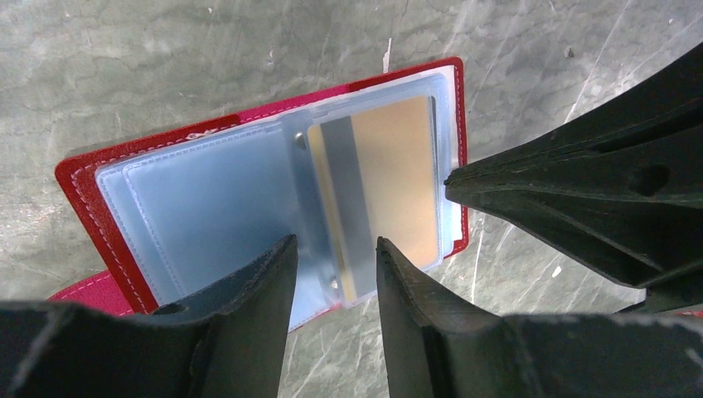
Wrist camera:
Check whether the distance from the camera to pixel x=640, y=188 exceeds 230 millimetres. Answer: nope
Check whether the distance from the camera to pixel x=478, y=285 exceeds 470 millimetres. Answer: nope
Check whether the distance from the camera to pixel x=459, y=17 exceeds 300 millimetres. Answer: nope
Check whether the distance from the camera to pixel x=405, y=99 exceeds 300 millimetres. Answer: nope
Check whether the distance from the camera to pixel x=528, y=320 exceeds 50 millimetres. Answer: nope
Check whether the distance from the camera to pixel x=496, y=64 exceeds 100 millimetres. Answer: yep
